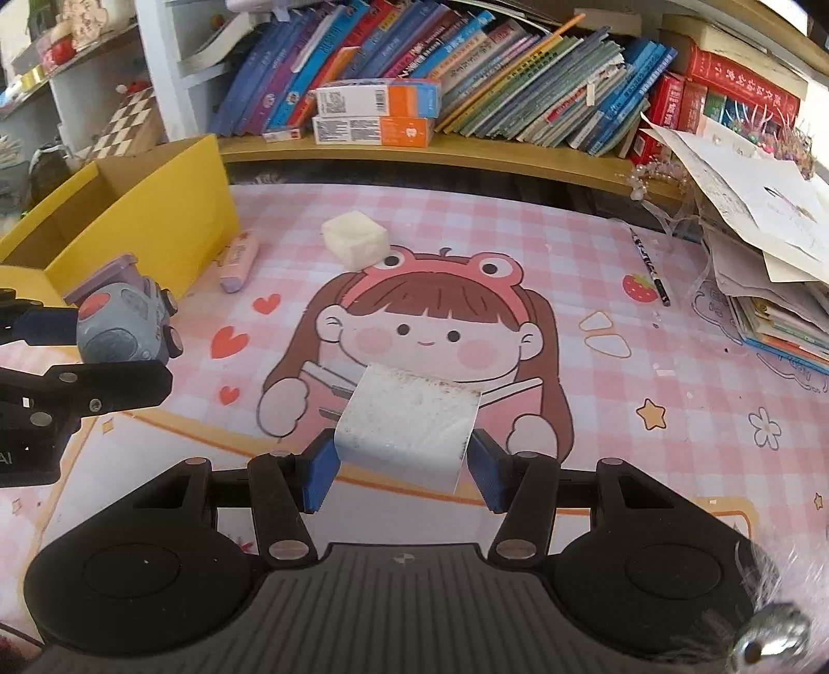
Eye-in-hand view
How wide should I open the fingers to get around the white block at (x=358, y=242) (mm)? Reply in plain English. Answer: roughly 52 millimeters
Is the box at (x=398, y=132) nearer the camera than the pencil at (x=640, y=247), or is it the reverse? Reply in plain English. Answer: The closer one is the pencil.
